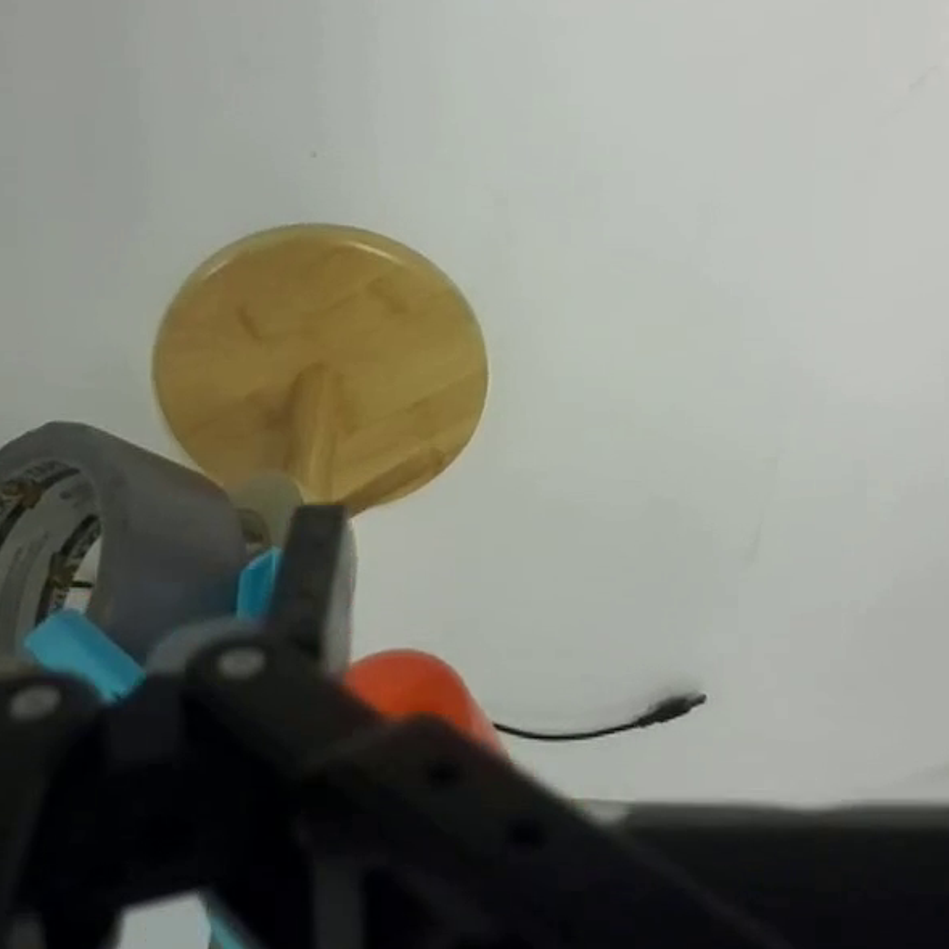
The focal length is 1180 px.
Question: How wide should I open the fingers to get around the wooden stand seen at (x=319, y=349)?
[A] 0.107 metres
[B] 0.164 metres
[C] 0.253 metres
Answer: B

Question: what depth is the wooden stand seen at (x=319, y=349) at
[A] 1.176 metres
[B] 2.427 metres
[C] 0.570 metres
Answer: C

